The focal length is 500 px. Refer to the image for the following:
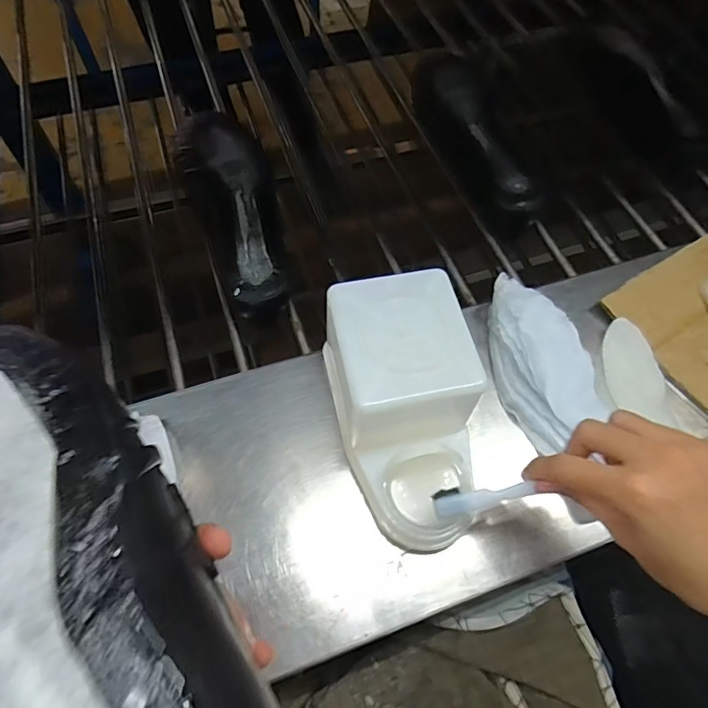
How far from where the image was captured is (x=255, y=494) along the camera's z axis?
1.311 ft

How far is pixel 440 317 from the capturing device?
1.195 ft

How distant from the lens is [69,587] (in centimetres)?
15.9

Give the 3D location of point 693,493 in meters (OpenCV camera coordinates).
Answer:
(0.182, 0.074, 0.265)

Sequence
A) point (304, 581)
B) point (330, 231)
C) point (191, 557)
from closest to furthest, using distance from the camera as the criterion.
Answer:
point (191, 557), point (304, 581), point (330, 231)

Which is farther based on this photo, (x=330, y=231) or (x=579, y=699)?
(x=330, y=231)

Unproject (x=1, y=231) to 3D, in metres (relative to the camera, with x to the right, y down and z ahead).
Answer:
(-0.642, -0.224, 0.906)

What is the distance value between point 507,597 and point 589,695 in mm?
104

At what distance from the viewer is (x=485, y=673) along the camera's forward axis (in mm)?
443

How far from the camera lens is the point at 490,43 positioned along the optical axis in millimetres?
785

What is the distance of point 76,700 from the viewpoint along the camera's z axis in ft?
0.474

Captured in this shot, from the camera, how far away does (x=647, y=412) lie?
0.443 meters

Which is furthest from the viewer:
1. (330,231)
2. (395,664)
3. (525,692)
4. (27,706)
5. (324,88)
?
(324,88)

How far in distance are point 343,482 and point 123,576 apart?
0.256m

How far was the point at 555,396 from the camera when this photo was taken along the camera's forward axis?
0.420 m

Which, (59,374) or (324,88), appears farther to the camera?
(324,88)

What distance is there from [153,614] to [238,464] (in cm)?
25.8

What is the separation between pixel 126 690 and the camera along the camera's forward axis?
5.79 inches

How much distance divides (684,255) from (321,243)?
394 mm

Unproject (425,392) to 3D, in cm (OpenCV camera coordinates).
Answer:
(4.8, 2.6, 33.5)

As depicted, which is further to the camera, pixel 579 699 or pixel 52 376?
pixel 579 699

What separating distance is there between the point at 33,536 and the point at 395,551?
0.274 meters

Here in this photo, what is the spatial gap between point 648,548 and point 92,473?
0.282 metres
